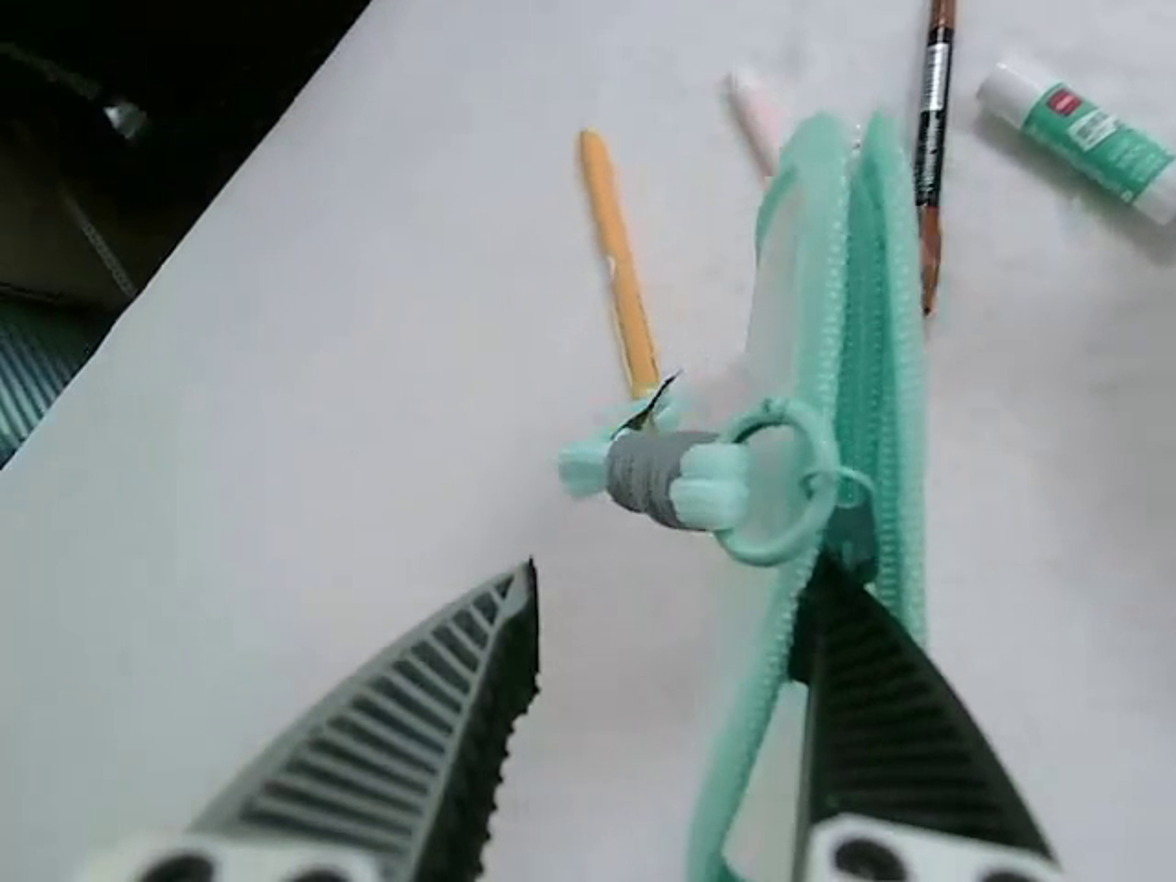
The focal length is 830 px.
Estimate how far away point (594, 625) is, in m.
0.32
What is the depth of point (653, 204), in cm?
31.7
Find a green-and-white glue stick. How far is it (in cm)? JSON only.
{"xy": [1022, 92], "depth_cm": 26.1}
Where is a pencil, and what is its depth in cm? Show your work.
Location: (594, 155)
Edge pixels: (590, 131), (647, 392)
Span in the image = √((647 - 590)² + (392 - 131)²) = 267 px
True span ≈ 10.5 cm
Depth = focal length · true span / span in the image = 830 · 10.5 / 267 = 32.6 cm
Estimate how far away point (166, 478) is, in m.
0.39
